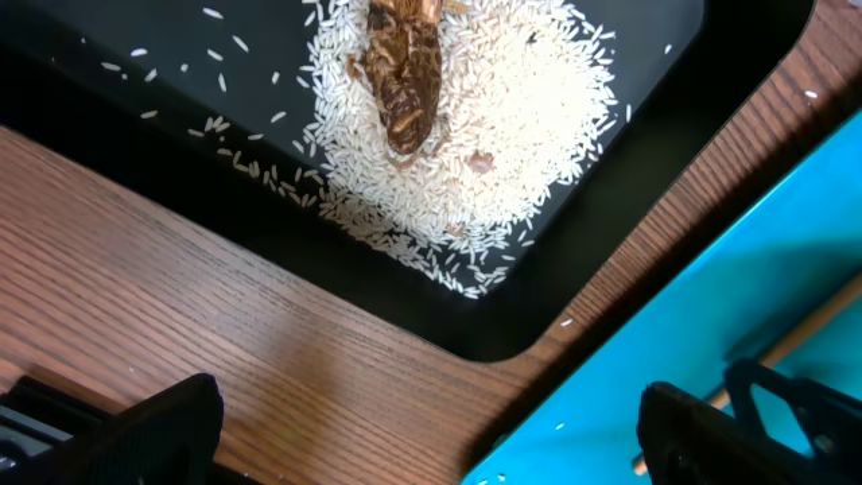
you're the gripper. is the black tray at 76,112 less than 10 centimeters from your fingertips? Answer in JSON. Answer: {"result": false}
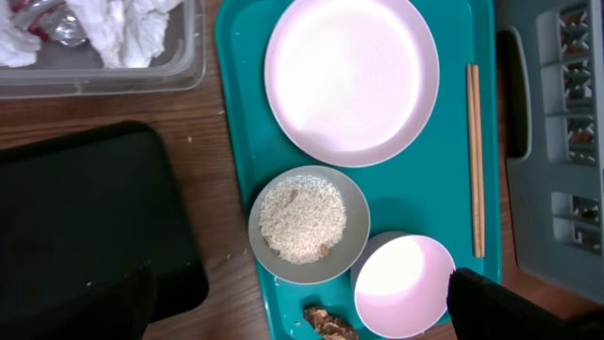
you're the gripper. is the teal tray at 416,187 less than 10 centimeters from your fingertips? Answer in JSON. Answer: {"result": false}
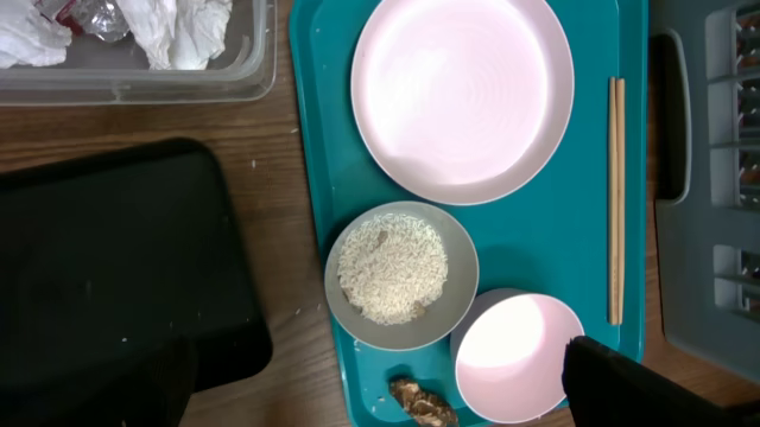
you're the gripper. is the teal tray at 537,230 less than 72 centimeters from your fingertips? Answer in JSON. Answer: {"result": true}
